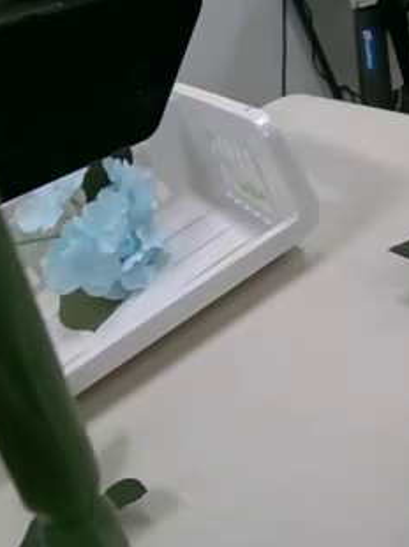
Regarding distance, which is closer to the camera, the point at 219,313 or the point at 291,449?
the point at 291,449

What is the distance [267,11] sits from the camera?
202.3cm

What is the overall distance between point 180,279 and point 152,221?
104mm

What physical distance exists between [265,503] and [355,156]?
1.354 ft

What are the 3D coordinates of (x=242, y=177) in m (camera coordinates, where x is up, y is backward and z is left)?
(0.095, -0.689, -0.038)

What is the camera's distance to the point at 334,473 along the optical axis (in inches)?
15.65

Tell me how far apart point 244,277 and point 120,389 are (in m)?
0.14

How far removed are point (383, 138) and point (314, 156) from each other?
80mm

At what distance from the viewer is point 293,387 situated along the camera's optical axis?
476 millimetres

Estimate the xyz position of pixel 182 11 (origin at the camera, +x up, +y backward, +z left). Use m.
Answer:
(0.034, -0.091, 0.003)

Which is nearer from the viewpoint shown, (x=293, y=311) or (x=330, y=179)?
(x=293, y=311)

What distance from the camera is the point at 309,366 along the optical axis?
48.4cm

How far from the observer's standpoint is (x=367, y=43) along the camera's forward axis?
39.07 inches

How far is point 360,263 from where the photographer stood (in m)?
0.55

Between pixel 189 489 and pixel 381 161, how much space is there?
383 millimetres

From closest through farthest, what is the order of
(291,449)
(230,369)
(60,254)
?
(291,449) < (230,369) < (60,254)

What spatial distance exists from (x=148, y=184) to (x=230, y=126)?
13.1 centimetres

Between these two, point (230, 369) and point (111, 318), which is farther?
point (111, 318)

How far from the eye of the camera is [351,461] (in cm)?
39.9

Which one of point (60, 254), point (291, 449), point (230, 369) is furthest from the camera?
point (60, 254)

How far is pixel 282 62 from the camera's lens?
2.09m

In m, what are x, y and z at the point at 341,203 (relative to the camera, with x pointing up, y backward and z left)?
(0.065, -0.644, -0.128)

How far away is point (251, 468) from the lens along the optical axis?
435 mm
